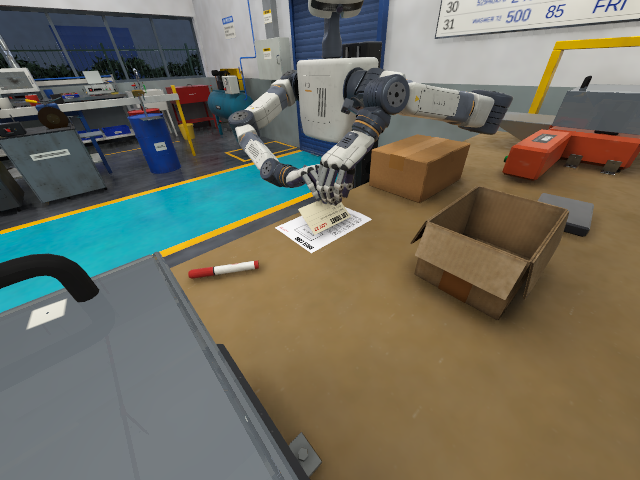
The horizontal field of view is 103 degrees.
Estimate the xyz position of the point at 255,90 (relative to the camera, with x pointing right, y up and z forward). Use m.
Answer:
(-1.193, 2.764, 4.714)

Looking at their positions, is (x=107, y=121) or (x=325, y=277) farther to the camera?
(x=107, y=121)

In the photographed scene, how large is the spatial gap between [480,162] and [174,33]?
20.163 meters

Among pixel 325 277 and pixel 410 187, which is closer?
pixel 325 277

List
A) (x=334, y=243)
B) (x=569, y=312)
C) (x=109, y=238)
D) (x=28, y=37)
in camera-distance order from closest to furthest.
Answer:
(x=569, y=312), (x=334, y=243), (x=109, y=238), (x=28, y=37)

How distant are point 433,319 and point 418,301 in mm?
40

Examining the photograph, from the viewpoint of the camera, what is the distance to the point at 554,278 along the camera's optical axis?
477 millimetres

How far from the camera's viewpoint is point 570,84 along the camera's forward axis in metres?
1.795

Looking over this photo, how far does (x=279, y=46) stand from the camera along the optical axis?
3544mm

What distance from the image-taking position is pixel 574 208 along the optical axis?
0.637 metres

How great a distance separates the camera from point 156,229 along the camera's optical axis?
2.331 m

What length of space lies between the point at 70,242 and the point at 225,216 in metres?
1.290

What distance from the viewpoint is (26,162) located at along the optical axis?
102.14 inches

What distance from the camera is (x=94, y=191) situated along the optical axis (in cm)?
311.7

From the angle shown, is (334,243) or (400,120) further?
(400,120)

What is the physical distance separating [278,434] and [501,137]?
5.255 feet

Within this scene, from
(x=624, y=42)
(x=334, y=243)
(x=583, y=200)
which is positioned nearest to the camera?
(x=334, y=243)

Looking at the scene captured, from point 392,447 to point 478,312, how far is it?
10.01 inches

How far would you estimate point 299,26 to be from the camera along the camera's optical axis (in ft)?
10.943

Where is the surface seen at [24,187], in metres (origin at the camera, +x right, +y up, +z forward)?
(-3.832, 0.681, 3.306)

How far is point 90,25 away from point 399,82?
64.278ft

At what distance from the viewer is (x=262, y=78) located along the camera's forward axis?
4114 mm

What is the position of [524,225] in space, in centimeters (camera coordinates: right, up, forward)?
(40.3, 2.9, 50.2)
